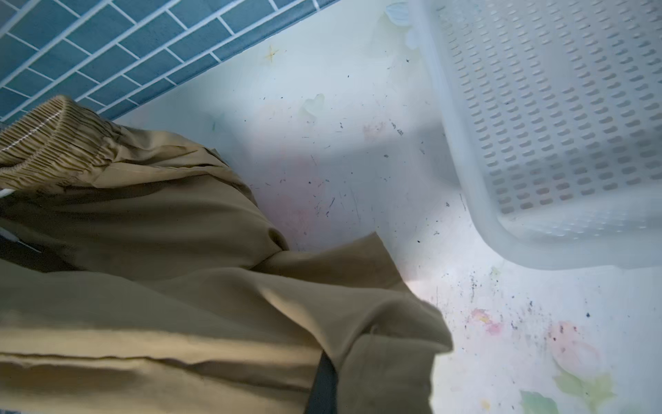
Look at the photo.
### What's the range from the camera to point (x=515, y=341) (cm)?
About 21.6 cm.

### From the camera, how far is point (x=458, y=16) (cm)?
Point (x=458, y=16) sits about 28.7 cm away.

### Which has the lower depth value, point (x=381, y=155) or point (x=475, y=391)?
Point (x=475, y=391), it seems.

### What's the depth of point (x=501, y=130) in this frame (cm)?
About 25.0 cm from the camera.

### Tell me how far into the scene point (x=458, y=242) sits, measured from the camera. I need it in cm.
Close to 24.7 cm.

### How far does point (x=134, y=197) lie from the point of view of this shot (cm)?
23.8 cm, roughly.

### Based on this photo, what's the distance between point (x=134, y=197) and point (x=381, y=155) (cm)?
Roughly 27.6 cm.

